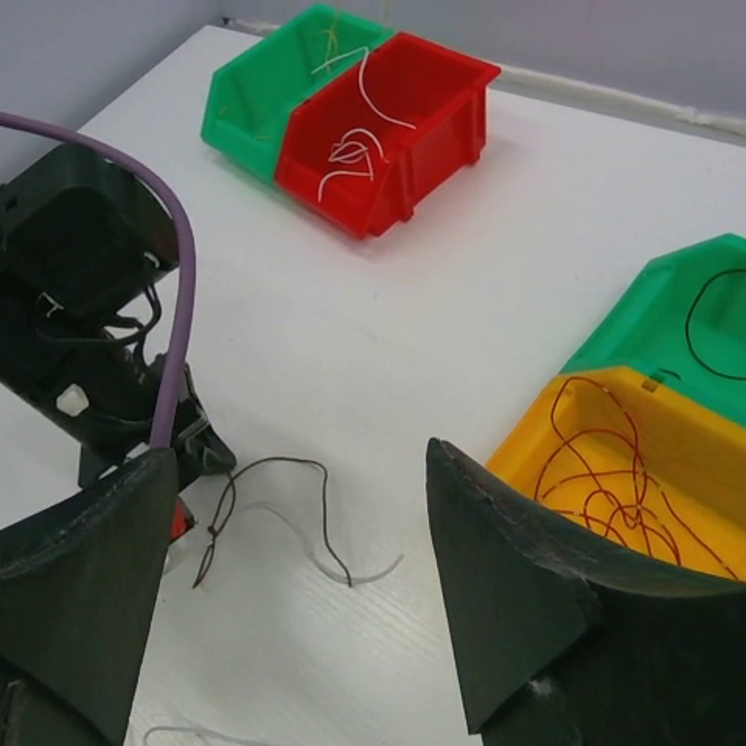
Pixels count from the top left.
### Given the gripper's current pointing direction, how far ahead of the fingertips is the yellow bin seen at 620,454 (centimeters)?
Still 12.3 cm.

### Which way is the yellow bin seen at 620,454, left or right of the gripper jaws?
It's right for the yellow bin seen at 620,454.

